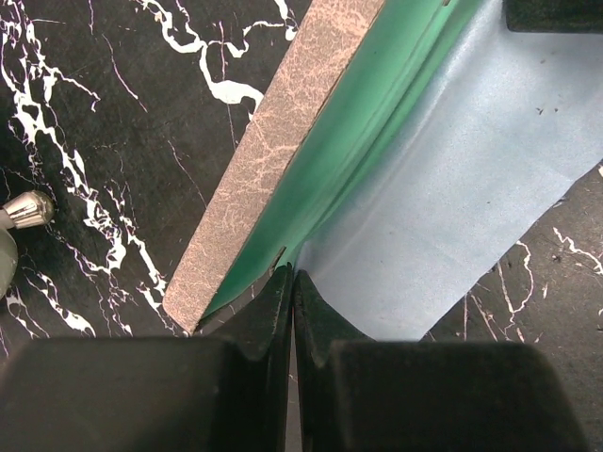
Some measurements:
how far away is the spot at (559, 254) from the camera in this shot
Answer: Roughly 6.0 in.
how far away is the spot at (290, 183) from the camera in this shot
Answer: Roughly 5.3 in.
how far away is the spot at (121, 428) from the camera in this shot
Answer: Roughly 1.1 in.
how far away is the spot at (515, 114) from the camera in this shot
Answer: Roughly 5.3 in.
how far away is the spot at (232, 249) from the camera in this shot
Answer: Roughly 4.5 in.
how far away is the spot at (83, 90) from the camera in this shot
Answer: Roughly 9.3 in.
